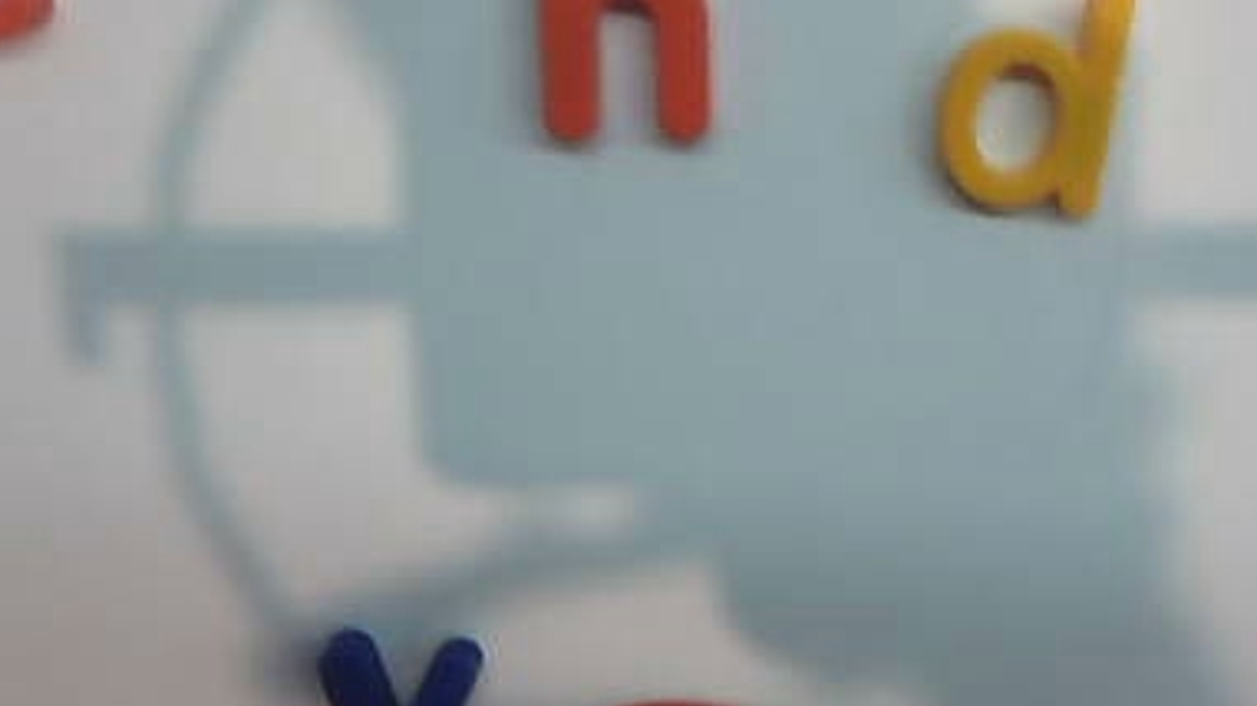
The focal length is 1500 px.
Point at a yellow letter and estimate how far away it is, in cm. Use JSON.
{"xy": [1080, 77], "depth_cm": 19.9}
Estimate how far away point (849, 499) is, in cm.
21.7
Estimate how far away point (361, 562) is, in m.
0.218
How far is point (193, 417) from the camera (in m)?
0.212
